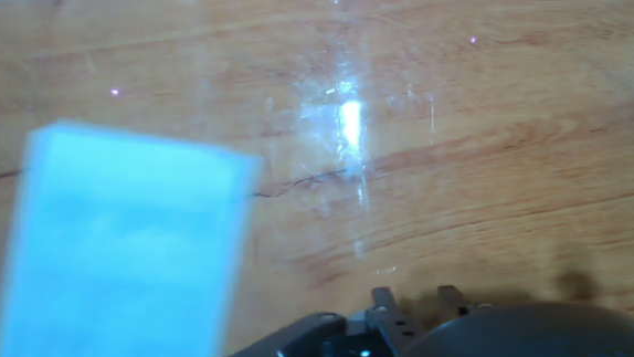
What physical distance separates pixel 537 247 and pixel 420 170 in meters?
0.121

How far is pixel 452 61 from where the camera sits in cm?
44.7

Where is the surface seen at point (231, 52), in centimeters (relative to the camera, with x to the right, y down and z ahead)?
(-8.0, -11.8, 47.1)

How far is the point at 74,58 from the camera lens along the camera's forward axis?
1.601 ft

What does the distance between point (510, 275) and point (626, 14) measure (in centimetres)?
24.9

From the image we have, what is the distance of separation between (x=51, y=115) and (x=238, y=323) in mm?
267

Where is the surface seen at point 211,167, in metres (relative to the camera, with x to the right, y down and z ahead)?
(-0.099, -0.010, 0.470)

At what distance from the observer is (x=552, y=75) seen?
43.7 cm

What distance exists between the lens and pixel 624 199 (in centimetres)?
42.8

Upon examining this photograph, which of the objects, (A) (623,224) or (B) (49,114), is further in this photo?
(B) (49,114)

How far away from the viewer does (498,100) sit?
1.449ft

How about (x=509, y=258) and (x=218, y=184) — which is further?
(x=218, y=184)

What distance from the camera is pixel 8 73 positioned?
49.5 centimetres

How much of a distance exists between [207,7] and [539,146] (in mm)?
329

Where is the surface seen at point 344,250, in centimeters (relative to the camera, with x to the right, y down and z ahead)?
(2.5, 6.6, 45.5)

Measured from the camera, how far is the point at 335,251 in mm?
456

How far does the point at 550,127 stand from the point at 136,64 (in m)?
0.384

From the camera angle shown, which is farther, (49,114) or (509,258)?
(49,114)

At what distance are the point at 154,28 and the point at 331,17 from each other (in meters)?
0.169

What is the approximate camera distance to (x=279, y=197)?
463mm

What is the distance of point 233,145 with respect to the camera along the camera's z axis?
18.45 inches
